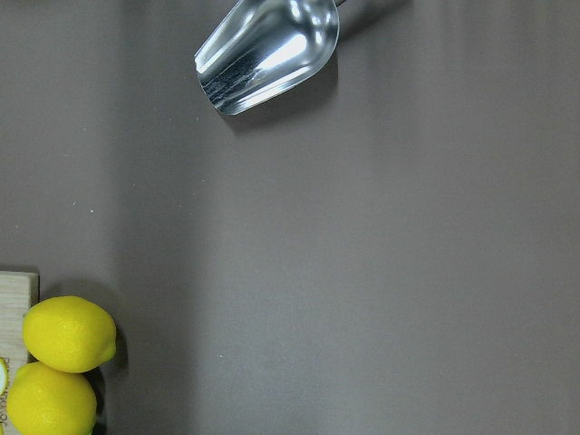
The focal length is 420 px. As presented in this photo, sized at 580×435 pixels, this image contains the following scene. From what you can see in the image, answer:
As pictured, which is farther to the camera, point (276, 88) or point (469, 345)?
point (469, 345)

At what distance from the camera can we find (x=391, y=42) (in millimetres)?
420

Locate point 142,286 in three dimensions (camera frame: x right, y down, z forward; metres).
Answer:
(-0.152, 0.073, 0.431)

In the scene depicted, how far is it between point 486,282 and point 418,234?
8.5 centimetres

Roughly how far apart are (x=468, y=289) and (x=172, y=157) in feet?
1.082

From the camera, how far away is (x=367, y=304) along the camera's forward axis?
1.408 feet

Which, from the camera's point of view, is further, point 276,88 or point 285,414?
point 285,414

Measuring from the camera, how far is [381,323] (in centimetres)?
43.0

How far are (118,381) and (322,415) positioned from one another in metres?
0.214

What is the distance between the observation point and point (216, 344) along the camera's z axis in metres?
0.432

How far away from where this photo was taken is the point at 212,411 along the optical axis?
1.425 ft

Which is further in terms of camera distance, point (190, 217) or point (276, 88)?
point (190, 217)

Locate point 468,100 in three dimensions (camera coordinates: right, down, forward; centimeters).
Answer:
(17.9, -11.7, 42.1)

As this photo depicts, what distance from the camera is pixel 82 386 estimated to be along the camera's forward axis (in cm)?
40.2

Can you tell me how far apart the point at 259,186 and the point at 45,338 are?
240mm

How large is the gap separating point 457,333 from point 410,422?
0.342ft

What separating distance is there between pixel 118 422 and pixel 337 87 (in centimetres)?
41.3

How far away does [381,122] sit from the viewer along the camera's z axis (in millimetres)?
423

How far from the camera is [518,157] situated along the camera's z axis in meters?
0.423

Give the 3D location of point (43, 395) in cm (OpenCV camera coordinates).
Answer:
(-22.4, 16.2, 37.7)

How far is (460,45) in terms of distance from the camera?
0.420m
